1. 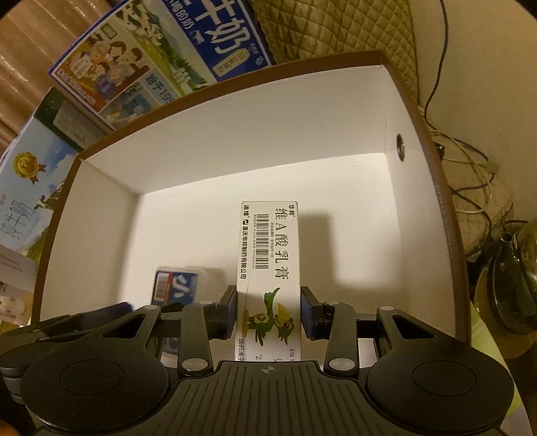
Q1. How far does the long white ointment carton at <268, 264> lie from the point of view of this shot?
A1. Approx. 12.0 centimeters.

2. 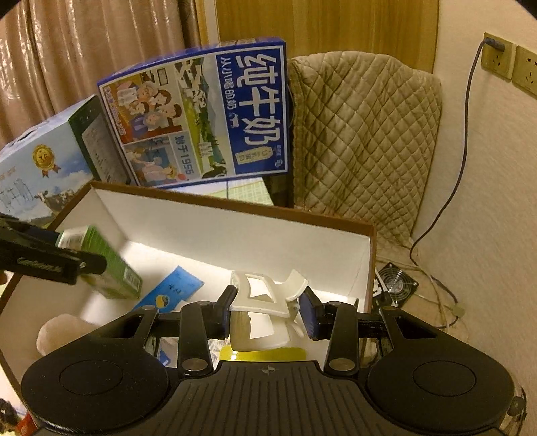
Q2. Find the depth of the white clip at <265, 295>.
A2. Approx. 13.5 centimeters.

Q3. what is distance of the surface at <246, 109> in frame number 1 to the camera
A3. Approx. 18.7 centimeters.

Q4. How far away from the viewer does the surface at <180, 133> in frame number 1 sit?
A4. Approx. 21.3 centimeters.

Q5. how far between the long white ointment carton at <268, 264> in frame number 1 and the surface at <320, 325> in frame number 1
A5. Approx. 4.0 centimeters.

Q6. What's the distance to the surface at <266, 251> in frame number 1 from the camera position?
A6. Approx. 12.1 centimeters.

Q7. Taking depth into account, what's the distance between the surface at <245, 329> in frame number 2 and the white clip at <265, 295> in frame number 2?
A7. Approx. 2.2 centimeters.

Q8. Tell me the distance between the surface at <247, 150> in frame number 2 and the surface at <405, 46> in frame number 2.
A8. Approx. 44.0 centimeters.

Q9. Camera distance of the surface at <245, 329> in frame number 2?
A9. Approx. 12.3 centimeters.

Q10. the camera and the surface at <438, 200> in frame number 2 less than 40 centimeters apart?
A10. Nope.

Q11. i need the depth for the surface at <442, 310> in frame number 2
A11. Approx. 54.5 centimeters.

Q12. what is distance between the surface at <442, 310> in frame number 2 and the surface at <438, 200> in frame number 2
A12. Approx. 30.3 centimeters.

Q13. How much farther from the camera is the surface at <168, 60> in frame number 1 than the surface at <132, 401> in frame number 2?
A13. 23.2 centimeters.

